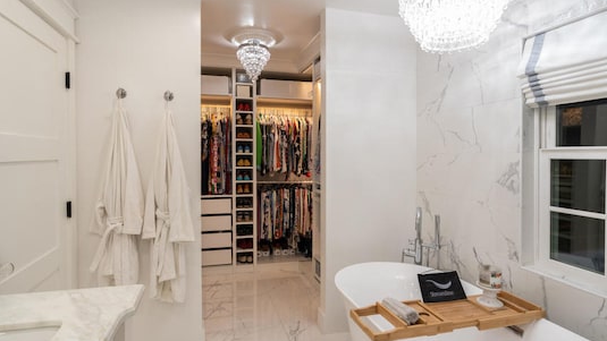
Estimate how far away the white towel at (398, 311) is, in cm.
145.0
